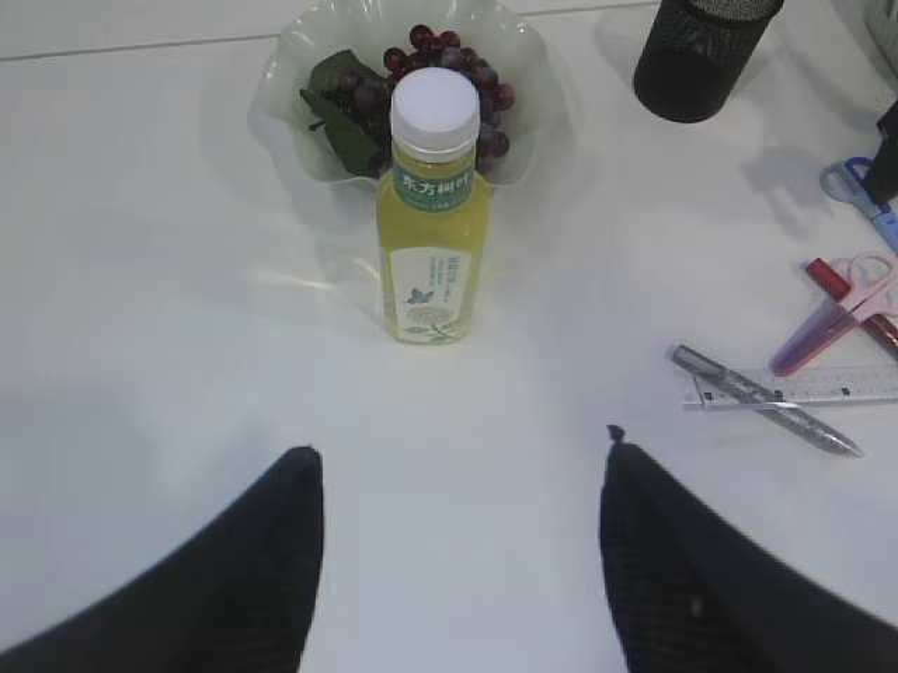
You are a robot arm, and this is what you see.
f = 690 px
In this photo, of the pen holder located at (699, 45) and the bottle located at (431, 195), the more distant one is the pen holder.
The physical width of the bottle located at (431, 195) comes out to 5.9 centimeters.
In the real scene, the bottle located at (431, 195) and the pen holder located at (699, 45) are separated by 29.6 centimeters, point to point.
